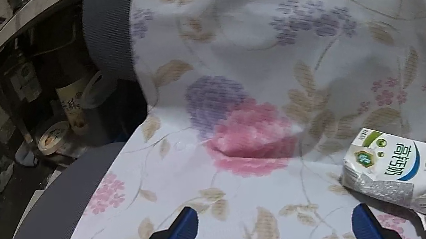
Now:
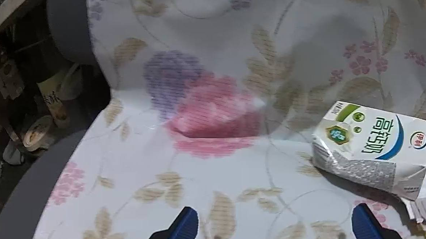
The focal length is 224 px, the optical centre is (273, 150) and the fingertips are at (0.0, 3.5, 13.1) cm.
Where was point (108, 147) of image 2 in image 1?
[147, 162]
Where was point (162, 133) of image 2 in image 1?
[202, 151]
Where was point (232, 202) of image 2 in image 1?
[274, 216]
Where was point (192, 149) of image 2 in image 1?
[232, 167]
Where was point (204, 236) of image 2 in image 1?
out of view
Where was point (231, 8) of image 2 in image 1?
[277, 43]
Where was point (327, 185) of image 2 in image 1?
[354, 202]
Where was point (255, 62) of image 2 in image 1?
[296, 93]
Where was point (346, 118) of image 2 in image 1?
[371, 144]
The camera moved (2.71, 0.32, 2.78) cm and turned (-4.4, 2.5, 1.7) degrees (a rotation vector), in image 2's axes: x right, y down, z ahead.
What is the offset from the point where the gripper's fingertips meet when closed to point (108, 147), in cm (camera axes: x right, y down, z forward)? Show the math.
Same point in image 1: (147, 162)
Lens distortion: too large to triangulate
Depth by eye ≈ 20.0 cm
Right of the camera ≈ -18.6 cm
Down from the camera ≈ -0.3 cm
From the fingertips = (right, down, depth) − fingertips = (-18.6, -0.3, 20.0) − (0.0, 3.5, 13.1) = (-18.6, -3.8, 6.9) cm
Between the fingers? no
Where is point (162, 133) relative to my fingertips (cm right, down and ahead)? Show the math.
Same point in image 1: (202, 151)
Lens distortion: too large to triangulate
Depth by eye ≈ 22.6 cm
Right of the camera ≈ -12.4 cm
Down from the camera ≈ -1.9 cm
From the fingertips = (right, down, depth) − fingertips = (-12.4, -1.9, 22.6) − (0.0, 3.5, 13.1) = (-12.4, -5.4, 9.5) cm
Between the fingers? no
